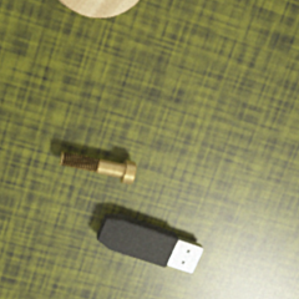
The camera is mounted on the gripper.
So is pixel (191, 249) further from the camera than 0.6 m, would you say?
No.
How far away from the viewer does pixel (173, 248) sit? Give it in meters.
0.241
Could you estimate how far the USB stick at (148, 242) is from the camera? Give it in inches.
9.4
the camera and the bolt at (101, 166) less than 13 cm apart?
No.
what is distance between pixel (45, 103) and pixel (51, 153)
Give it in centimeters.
2.0
